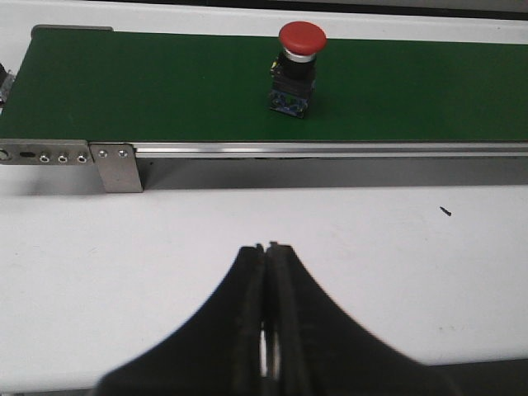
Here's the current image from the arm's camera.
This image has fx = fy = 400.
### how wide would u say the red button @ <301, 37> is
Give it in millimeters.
approx. 37 millimeters

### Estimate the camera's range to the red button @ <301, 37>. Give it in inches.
approx. 12 inches

